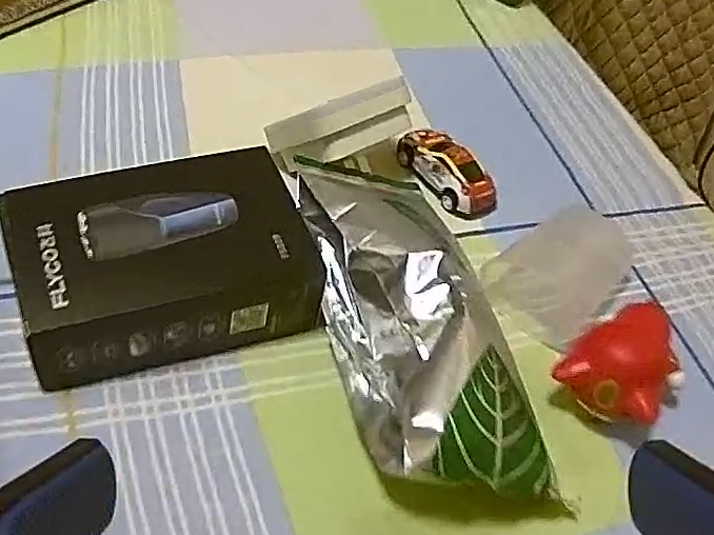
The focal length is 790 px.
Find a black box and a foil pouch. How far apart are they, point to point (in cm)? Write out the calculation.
Black box: at (193, 257), depth ~ 31.4 cm
Foil pouch: at (421, 347), depth ~ 31.2 cm
Offset in the image plane ~ 9.9 cm
Depth offset = 31.4 - 31.2 = 0.2 cm
Distance = sqrt(offset in the image plane**2 + depth offset**2) = sqrt(9.9**2 + 0.2**2) = 9.9 cm
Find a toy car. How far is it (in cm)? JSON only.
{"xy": [438, 161], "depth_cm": 42.6}
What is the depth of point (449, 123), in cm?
48.2
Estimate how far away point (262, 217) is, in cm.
33.6
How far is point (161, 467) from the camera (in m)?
0.293
